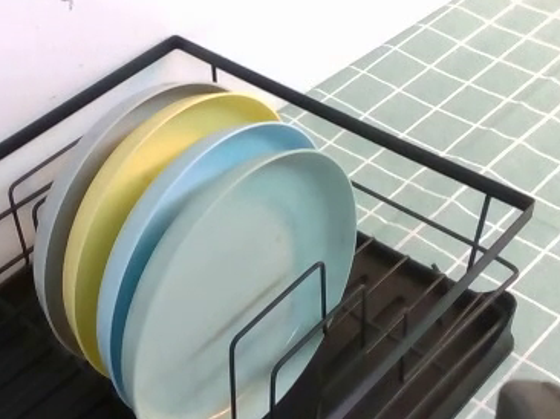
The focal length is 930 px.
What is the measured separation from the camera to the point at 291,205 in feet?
1.789

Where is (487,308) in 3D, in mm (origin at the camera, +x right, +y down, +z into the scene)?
(139, 67, 642)

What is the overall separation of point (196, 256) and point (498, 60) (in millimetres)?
546

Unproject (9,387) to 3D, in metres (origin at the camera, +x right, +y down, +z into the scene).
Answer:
(-0.181, 0.120, 0.615)

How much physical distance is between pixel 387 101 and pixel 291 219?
361mm

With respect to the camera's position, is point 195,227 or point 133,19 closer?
point 195,227

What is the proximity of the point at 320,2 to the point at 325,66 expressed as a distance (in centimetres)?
7.3

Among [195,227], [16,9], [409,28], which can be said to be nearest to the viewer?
[195,227]

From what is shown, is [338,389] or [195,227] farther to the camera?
[338,389]

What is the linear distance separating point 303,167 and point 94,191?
0.391 feet

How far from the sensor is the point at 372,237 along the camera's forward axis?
0.711 meters

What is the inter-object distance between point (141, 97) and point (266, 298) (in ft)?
0.472

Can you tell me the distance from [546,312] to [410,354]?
4.67 inches

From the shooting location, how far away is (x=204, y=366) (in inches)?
21.03

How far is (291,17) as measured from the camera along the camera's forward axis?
813mm

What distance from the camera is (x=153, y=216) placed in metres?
0.461

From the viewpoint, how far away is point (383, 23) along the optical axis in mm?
930

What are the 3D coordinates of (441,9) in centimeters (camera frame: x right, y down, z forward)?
(17.1, -21.3, 101.2)

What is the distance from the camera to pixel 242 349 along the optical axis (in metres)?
0.558

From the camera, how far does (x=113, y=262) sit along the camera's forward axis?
46.5 centimetres

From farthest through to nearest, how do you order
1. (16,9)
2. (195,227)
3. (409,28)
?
(409,28) → (16,9) → (195,227)

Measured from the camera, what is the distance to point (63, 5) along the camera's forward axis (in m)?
0.613

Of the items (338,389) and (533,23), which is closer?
(338,389)
